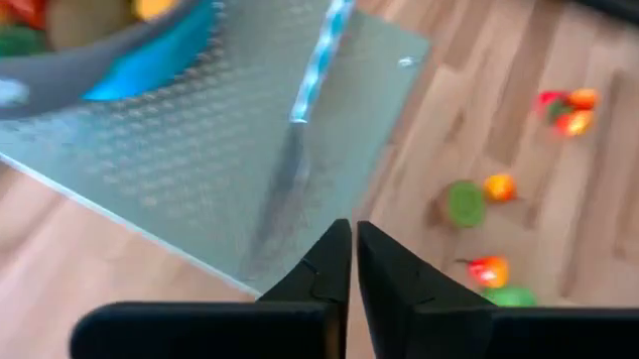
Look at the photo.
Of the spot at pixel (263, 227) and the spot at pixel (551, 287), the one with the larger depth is the spot at pixel (551, 287).
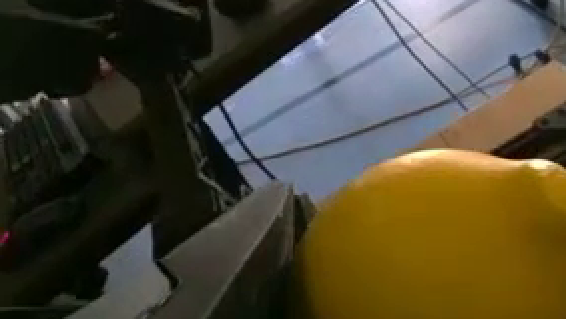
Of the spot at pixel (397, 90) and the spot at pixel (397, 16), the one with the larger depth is the spot at pixel (397, 16).
